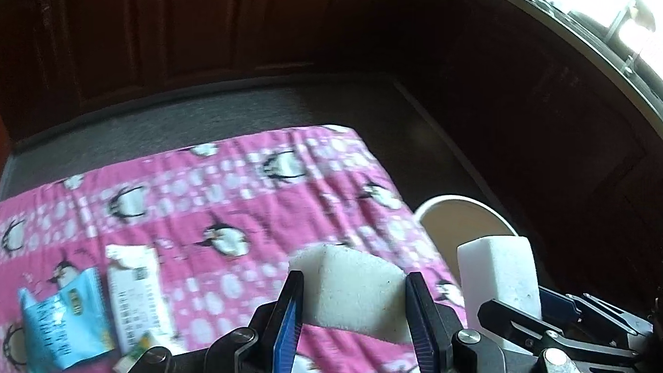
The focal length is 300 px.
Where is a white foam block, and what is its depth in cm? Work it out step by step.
Pixel: (354, 291)
Edge pixels: (344, 329), (361, 251)
Size in the image = sqrt((361 - 344)^2 + (329 - 251)^2) = 80 px
Actual size ≈ 3.2 cm
Depth = focal length * actual size / size in the image = 300 * 3.2 / 80 = 12.0 cm
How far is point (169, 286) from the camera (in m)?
0.232
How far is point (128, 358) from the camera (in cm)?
14.2
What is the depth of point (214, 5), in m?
0.811
